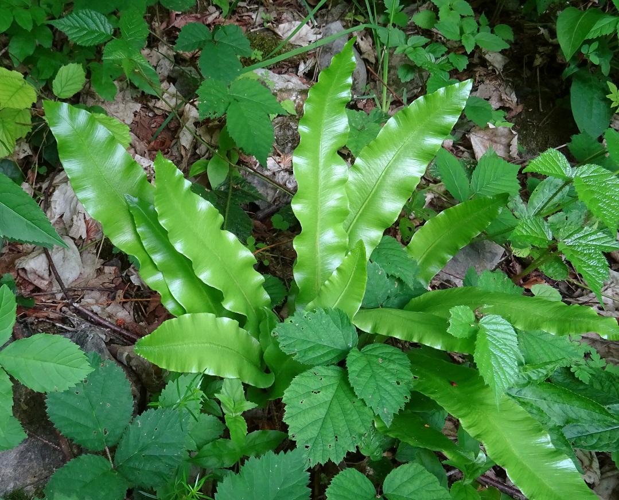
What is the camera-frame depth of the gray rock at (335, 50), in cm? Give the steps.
Edges: (323, 28), (362, 94)
Actual size across the view ~ 13.9 cm
Apparent size = sqrt((362 - 323)**2 + (94 - 28)**2) = 77 px
Focal length ~ 550 px
Depth = focal length * actual size / apparent size = 550 * 13.9 / 77 = 99.3 cm
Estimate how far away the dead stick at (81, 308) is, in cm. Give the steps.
Edges: (43, 250), (136, 340)
Actual size across the view ~ 15.4 cm
Apparent size = sqrt((136 - 43)**2 + (340 - 250)**2) = 129 px
Depth = focal length * actual size / apparent size = 550 * 15.4 / 129 = 65.7 cm
